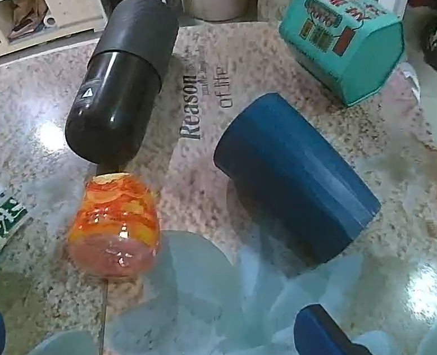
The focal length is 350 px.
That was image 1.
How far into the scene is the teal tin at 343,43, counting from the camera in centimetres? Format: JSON {"answer_cm": 27.0}
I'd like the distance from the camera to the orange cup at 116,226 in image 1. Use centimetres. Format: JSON {"answer_cm": 20.6}
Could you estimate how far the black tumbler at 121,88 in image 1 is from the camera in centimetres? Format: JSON {"answer_cm": 26.9}
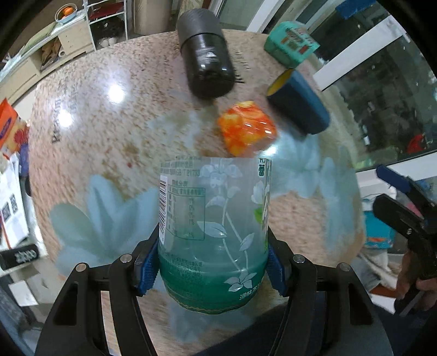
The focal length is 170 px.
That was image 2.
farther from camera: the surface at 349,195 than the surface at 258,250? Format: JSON {"answer": true}
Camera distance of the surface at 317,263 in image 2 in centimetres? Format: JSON {"answer_cm": 23.9}
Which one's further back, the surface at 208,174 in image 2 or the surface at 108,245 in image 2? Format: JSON {"answer": "surface at 108,245 in image 2"}
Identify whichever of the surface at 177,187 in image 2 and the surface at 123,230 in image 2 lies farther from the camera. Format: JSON {"answer": "surface at 123,230 in image 2"}
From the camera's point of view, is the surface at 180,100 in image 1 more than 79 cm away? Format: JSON {"answer": false}
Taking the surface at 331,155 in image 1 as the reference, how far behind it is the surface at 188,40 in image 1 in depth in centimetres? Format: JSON {"answer_cm": 16.7}
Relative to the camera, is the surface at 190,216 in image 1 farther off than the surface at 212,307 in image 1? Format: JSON {"answer": true}
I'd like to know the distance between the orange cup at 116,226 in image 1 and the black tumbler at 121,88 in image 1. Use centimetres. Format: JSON {"answer_cm": 12.3}
